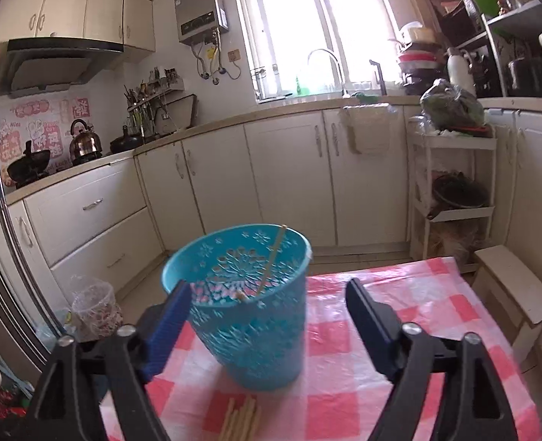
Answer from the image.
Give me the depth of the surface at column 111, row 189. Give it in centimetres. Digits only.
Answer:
107.3
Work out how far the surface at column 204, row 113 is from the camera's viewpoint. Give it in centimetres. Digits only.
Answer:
156.9
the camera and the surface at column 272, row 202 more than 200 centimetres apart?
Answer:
No
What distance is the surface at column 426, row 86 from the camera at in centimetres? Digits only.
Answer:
95.5
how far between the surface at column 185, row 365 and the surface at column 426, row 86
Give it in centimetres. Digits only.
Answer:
156.0
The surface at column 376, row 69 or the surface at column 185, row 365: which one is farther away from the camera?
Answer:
surface at column 376, row 69
